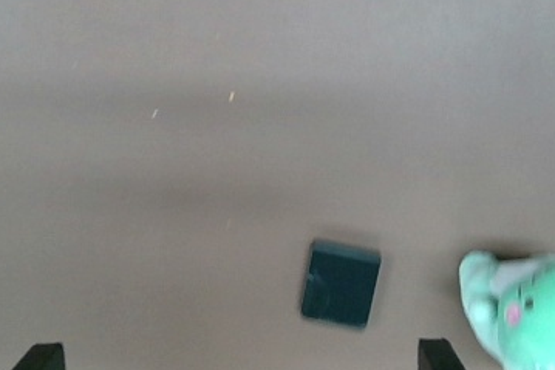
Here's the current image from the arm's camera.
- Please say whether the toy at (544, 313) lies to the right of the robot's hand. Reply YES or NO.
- YES.
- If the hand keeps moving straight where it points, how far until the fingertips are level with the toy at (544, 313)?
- 27.2 centimetres from the fingertips.
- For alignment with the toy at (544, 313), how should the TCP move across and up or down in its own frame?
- It's 21.1 centimetres right and 10.8 centimetres down in the gripper's frame.
